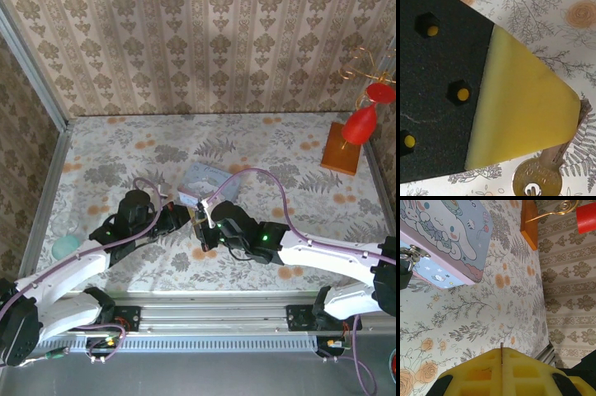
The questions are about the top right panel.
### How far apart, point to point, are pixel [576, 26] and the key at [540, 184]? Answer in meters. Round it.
Roughly 0.26 meters.

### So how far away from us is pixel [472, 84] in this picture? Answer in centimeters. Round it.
The camera is 7 centimeters from pixel [472, 84].

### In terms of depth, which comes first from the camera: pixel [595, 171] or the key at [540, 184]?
the key at [540, 184]

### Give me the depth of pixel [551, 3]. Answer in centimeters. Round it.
Roughly 34 centimeters.

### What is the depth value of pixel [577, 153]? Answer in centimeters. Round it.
Somewhere near 25 centimeters.

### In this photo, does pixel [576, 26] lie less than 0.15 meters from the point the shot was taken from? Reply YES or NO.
NO

